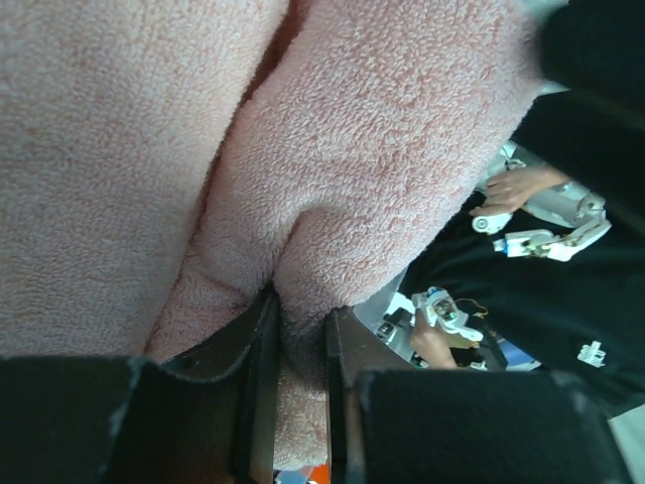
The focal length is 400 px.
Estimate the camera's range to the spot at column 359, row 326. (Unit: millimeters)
100
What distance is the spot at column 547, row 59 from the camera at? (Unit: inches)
3.7
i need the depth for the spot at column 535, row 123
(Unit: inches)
5.7
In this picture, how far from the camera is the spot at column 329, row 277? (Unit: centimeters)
11.7
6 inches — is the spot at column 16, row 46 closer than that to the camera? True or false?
true
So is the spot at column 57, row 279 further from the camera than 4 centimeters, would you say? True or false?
true
